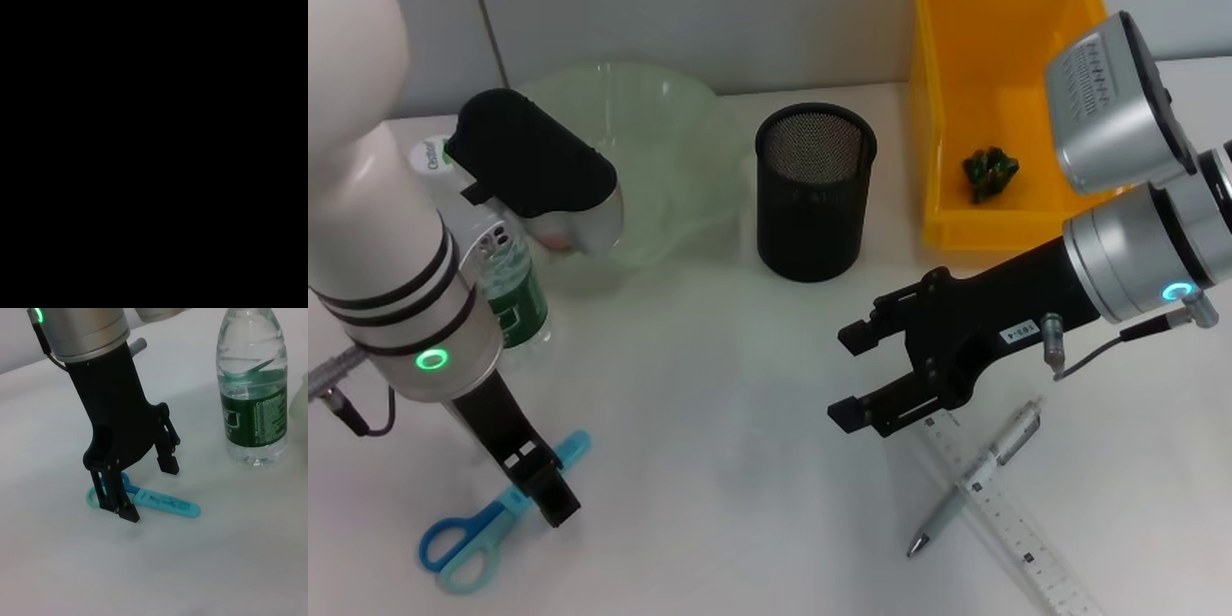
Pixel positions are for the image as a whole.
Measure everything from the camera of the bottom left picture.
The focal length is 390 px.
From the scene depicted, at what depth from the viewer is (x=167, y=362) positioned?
0.601 m

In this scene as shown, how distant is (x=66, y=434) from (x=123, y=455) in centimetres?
22.8

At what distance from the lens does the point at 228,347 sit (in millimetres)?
319

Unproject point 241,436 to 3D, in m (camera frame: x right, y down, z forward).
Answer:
(0.081, -0.024, 0.363)

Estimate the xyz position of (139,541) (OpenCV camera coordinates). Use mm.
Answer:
(-13, 71, 347)

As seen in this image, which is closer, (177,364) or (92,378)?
(92,378)

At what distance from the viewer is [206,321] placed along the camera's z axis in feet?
2.242

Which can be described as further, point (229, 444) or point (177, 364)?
point (177, 364)

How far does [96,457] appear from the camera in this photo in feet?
0.967

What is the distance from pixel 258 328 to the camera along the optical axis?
0.306 m

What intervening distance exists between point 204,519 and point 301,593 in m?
0.101

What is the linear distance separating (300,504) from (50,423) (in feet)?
1.140

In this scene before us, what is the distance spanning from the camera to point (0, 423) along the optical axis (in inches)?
22.38

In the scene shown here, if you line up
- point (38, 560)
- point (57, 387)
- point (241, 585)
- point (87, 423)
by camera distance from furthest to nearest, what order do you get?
1. point (57, 387)
2. point (87, 423)
3. point (38, 560)
4. point (241, 585)

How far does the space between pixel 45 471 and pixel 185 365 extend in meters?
0.262

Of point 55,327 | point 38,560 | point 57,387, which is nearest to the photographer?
point 55,327

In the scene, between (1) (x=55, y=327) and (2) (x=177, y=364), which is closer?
(1) (x=55, y=327)

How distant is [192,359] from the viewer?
587 mm

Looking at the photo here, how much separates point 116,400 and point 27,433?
28.9cm

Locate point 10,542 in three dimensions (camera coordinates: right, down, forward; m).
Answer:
(-0.140, 0.079, 0.383)

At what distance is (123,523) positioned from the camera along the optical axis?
367mm

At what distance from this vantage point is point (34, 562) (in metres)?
0.357
